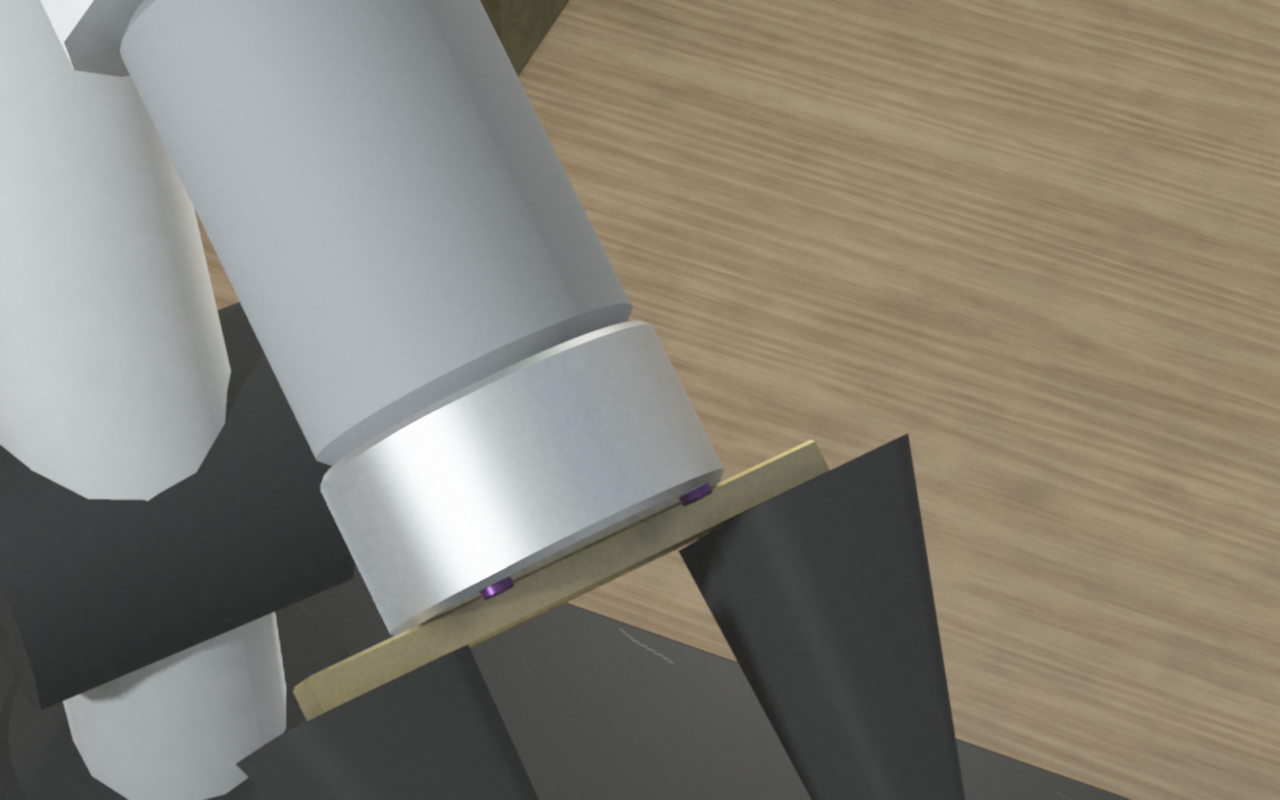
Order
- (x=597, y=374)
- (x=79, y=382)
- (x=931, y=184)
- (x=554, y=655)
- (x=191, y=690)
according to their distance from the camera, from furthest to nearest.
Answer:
1. (x=931, y=184)
2. (x=554, y=655)
3. (x=191, y=690)
4. (x=79, y=382)
5. (x=597, y=374)

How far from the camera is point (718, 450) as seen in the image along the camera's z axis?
2.02m

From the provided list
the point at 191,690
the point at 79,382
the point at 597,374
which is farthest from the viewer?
the point at 191,690

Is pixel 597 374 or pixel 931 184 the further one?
pixel 931 184

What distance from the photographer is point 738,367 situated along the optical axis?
2076mm

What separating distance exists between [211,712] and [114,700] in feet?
0.10

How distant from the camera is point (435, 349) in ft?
1.21

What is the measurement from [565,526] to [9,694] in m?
0.52

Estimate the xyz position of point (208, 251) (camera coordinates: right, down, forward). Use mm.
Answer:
(-353, -121, 2149)

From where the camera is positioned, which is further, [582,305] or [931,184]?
[931,184]

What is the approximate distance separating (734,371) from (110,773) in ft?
4.25

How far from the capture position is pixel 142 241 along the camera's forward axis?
0.67 meters

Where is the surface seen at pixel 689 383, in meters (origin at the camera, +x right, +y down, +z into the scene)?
(0.039, -0.013, 2.064)

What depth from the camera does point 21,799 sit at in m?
0.81

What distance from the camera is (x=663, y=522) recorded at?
39.2cm

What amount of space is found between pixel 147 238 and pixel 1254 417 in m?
1.51

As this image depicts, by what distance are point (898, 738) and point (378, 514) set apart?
0.274ft

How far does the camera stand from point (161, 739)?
783 millimetres

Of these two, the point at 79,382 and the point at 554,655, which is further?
the point at 554,655

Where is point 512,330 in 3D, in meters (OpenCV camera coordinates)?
(-0.018, -0.010, 0.369)

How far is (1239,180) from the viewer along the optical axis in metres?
2.23

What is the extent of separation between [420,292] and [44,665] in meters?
0.38

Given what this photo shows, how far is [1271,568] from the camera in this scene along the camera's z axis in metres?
1.95
